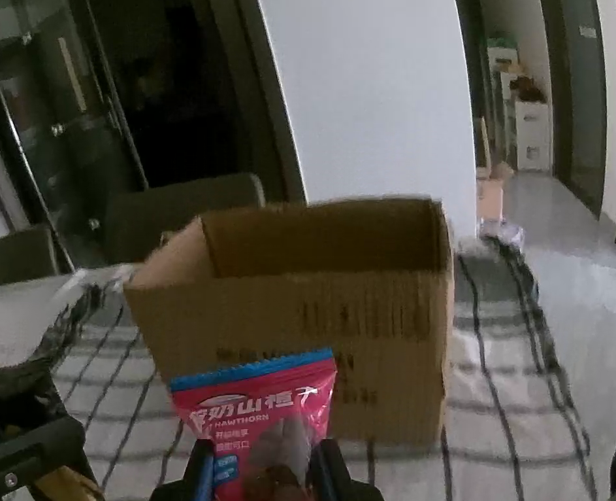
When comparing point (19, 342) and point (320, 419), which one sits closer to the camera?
point (320, 419)

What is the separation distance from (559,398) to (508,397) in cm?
4.9

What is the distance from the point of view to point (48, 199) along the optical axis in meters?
1.729

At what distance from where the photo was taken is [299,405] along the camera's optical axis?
0.113 metres

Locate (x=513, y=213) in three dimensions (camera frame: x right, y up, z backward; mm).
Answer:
(1297, 292, -2327)

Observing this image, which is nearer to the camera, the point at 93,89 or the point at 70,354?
the point at 70,354

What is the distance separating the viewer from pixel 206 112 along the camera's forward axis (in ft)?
4.931

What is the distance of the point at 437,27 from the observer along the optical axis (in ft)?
3.486

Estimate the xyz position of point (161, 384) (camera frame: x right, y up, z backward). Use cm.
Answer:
(-15.7, -14.0, -39.4)

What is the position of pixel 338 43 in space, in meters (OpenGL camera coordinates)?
(0.106, 0.652, -1.142)

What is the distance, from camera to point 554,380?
304 mm

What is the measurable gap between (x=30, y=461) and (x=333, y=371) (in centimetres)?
10.2

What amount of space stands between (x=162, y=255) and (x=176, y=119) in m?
1.365

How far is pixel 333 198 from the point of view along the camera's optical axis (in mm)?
1392

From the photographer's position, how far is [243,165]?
5.193 ft

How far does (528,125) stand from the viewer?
9.340ft

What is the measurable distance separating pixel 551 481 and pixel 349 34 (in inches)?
48.33

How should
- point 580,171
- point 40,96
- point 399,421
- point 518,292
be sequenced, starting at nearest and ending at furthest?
point 399,421 < point 518,292 < point 40,96 < point 580,171

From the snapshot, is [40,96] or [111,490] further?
[40,96]

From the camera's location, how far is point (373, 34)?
1111 mm

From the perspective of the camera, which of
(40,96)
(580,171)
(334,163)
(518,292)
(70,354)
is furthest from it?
(580,171)

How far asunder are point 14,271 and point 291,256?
0.841 m

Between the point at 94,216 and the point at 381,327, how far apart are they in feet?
6.090
